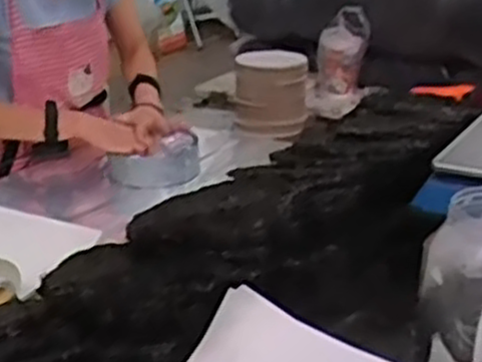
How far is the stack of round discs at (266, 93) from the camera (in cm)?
166.8
